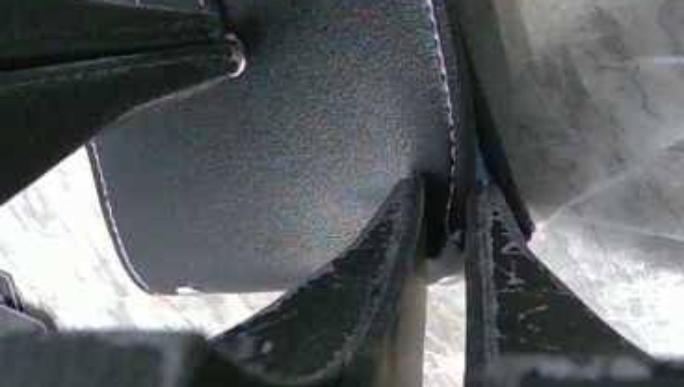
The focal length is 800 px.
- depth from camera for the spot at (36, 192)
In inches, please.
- Around 10.2 inches.
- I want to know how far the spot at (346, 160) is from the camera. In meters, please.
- Around 0.157 meters.
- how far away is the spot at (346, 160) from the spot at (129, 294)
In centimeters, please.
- Around 11.4 centimeters.
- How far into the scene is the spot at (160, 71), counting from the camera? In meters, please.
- Around 0.144 meters.
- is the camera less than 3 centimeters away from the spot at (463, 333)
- No.
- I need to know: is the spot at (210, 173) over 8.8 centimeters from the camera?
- Yes.
